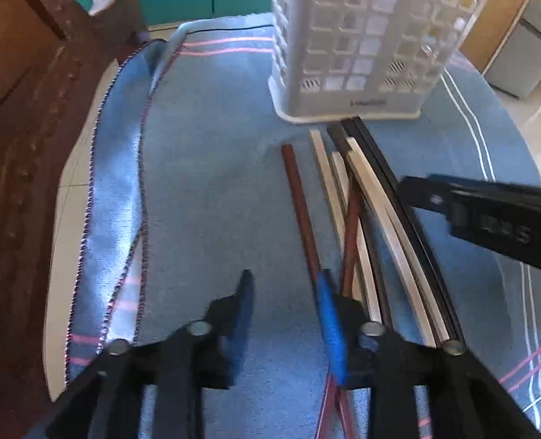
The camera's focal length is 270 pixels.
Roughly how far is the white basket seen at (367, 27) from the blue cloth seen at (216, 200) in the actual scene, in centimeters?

16.2 centimeters

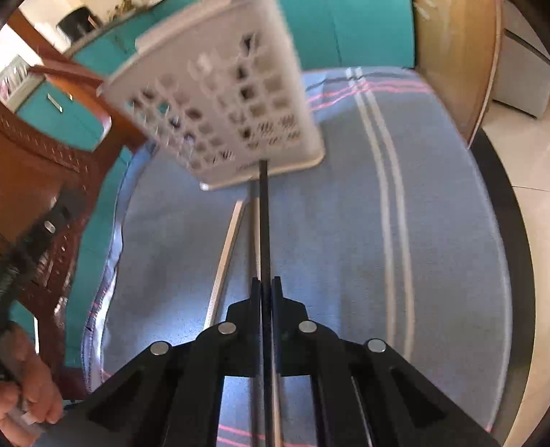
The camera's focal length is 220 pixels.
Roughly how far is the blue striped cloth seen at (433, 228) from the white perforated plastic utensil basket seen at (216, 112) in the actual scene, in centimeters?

18.2 centimeters

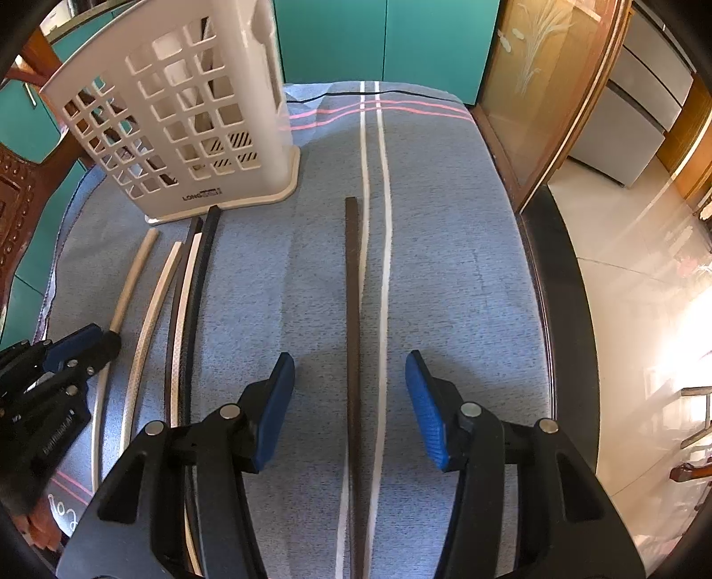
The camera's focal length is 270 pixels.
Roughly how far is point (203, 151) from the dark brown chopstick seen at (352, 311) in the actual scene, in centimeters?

12.5 centimeters

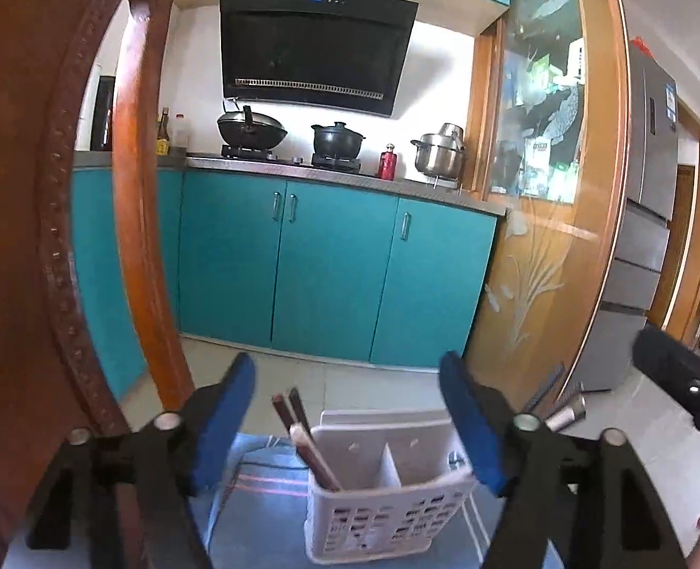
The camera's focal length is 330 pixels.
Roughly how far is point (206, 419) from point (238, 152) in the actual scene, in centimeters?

138.5 centimeters

